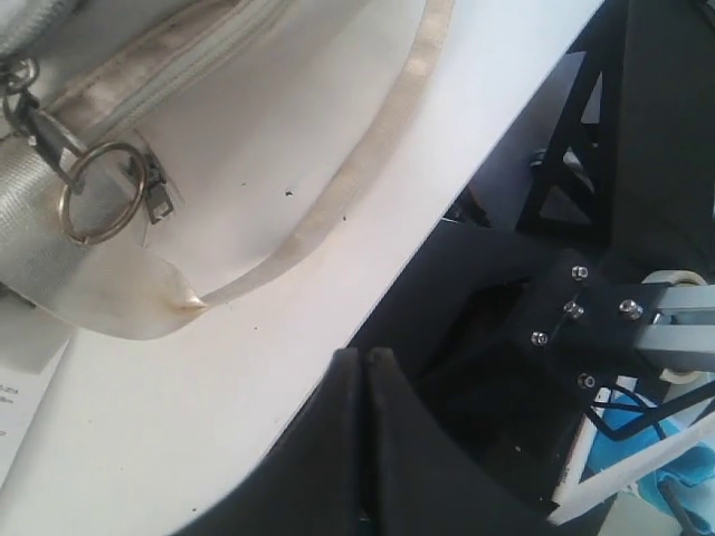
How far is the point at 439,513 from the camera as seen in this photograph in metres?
0.063

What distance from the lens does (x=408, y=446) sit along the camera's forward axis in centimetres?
7.9

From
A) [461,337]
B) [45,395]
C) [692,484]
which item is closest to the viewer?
[45,395]

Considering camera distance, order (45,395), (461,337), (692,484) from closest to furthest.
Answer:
(45,395)
(692,484)
(461,337)

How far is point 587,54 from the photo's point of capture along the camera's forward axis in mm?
461

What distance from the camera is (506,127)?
35.6 centimetres

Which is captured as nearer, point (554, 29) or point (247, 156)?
point (247, 156)

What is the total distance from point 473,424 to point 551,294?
7.08 inches

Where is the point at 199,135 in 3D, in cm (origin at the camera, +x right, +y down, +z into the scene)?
(-8.0, -5.5, 28.1)

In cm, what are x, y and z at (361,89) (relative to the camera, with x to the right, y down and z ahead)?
(0.3, -9.0, 32.2)

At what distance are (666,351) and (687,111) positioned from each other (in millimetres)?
289

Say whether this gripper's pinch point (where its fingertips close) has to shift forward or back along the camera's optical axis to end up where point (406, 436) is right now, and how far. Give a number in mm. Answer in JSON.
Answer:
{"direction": "back", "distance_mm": 38}

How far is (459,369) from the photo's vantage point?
1.340 feet

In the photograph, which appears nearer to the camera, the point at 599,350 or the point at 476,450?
the point at 599,350

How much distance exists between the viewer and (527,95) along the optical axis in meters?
0.363

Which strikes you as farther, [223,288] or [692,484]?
[692,484]

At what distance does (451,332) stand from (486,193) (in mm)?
799

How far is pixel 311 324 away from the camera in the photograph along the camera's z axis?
30.8cm

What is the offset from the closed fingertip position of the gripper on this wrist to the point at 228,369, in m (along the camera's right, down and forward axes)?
(-0.069, 0.035, 0.174)

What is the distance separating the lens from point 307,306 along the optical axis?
0.307 metres

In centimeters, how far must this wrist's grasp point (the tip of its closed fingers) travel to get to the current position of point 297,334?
19.0

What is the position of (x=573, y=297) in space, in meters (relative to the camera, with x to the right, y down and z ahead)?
(0.132, 0.033, 0.335)

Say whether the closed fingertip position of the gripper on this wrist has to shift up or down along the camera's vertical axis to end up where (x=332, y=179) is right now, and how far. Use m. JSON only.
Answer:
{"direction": "up", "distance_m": 0.068}

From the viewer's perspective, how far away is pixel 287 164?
304mm

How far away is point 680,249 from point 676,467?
210mm

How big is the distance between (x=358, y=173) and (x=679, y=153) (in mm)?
319

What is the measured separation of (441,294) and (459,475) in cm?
51.4
